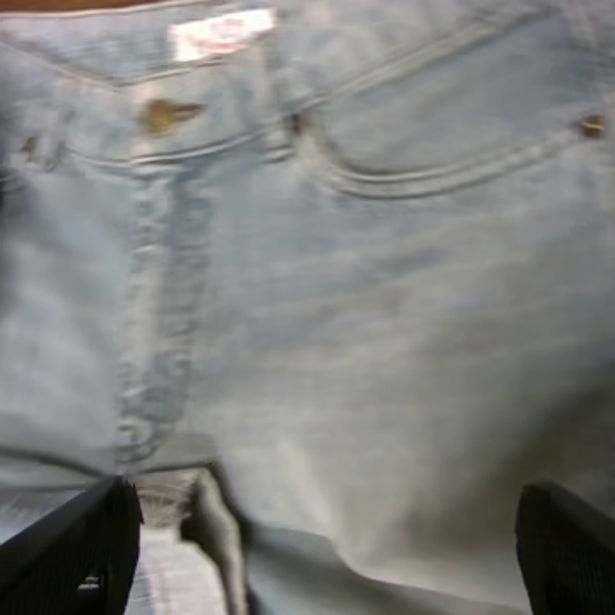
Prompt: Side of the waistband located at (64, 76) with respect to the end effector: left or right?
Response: left

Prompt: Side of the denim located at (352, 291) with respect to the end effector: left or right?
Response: right

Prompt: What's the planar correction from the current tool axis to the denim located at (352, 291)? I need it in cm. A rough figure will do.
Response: 1 centimetre to the right / 2 centimetres down

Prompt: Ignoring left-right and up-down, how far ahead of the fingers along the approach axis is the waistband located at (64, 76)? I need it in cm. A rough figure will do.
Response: 24 centimetres

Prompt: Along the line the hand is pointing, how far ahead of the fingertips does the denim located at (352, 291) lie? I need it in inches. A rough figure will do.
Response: 6 inches

